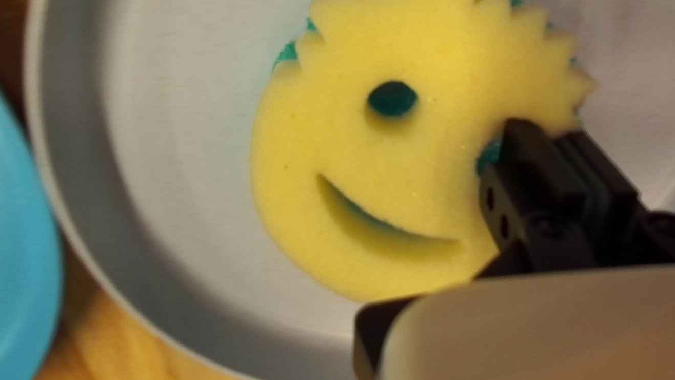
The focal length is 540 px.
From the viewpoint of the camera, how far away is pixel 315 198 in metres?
0.162

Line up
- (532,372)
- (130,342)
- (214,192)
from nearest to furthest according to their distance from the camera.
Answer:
(532,372)
(214,192)
(130,342)

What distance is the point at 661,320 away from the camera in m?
0.073

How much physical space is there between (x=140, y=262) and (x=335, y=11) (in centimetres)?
11.5

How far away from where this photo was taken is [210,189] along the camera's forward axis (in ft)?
0.641

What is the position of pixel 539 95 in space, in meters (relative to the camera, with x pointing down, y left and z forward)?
(-0.025, -0.054, 0.147)

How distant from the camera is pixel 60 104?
0.509ft

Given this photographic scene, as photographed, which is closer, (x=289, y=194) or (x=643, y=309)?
(x=643, y=309)

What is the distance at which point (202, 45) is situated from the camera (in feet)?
0.552

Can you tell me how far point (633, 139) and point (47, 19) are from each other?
0.680 feet

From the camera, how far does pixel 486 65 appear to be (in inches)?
5.67

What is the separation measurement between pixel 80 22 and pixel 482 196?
12.3cm

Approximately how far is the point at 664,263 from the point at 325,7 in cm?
9.6

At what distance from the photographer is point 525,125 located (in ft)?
0.474

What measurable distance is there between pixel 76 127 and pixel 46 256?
0.050 metres

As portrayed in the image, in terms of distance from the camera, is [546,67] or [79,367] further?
[79,367]

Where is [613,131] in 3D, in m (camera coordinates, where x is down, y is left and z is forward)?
(-0.023, -0.105, 0.212)

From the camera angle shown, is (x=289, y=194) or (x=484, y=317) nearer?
(x=484, y=317)

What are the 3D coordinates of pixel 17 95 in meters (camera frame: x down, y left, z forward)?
(-0.030, 0.102, 0.168)

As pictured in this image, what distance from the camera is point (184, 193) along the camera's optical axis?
0.639 feet

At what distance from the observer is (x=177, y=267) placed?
0.208m

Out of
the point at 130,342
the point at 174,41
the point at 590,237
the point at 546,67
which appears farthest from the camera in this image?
the point at 130,342

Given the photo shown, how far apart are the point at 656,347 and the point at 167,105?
15.1 cm
